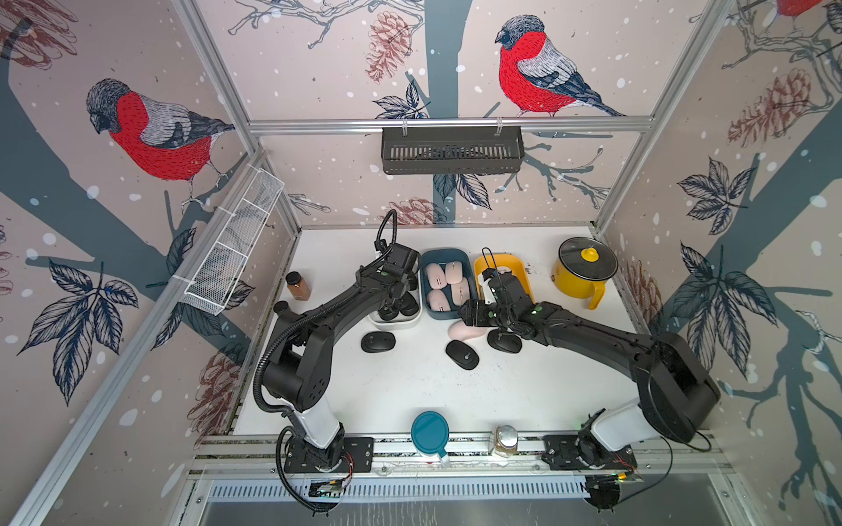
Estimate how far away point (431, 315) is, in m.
0.984
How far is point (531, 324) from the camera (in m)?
0.631
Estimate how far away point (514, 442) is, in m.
0.669
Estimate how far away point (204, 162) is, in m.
0.810
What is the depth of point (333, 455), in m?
0.652
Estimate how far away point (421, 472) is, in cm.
72.7
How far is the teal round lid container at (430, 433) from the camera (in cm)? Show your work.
Edge pixels: (410, 433), (449, 433)
Actual size ~ 8.7 cm
Size in the image = 449 - 410 = 39 px
Focal length ~ 320 px
Distance = focal length * actual size / size in the image = 320 * 8.7 / 39 = 71.4 cm
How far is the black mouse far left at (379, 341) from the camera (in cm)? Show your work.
Edge pixels: (362, 341), (396, 341)
Actual size ~ 9.7 cm
Size in the image = 396 - 362 = 34 px
Distance = focal length * actual size / size in the image = 320 * 9.7 / 34 = 91.3 cm
